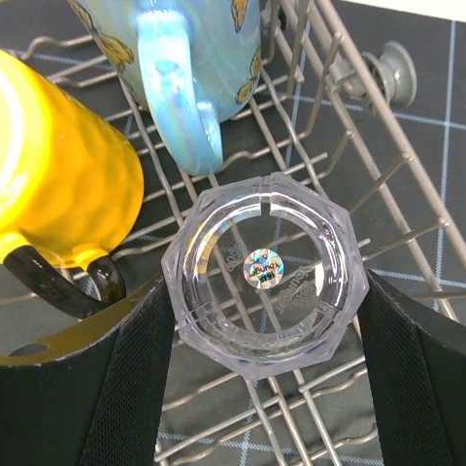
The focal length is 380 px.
With the gripper at the image centre, which of its sides is less likely to bump the yellow mug seen at (54, 180), right or left?
right
If you numbered the yellow mug seen at (54, 180) and the light blue mug seen at (185, 55) from left to right, which would get number 1: the yellow mug seen at (54, 180) or the light blue mug seen at (185, 55)?
the yellow mug
